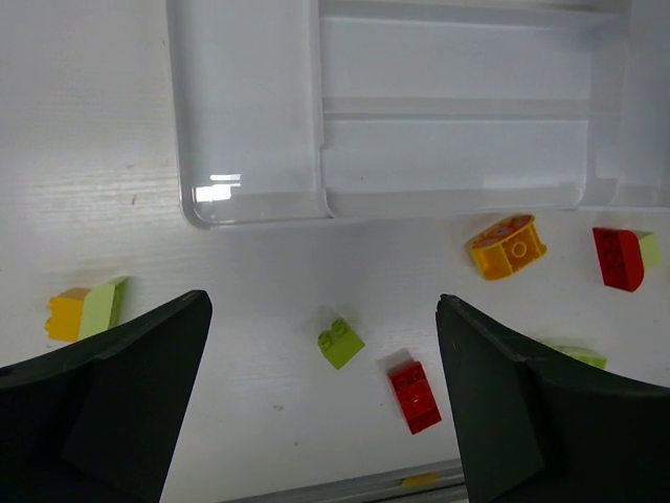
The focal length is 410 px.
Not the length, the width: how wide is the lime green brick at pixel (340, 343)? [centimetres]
3.1 centimetres

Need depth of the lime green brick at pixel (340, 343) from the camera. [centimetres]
33.7 centimetres

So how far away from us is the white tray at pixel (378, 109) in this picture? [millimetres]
342 millimetres

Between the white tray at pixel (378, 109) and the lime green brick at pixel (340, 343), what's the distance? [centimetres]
19.6 centimetres

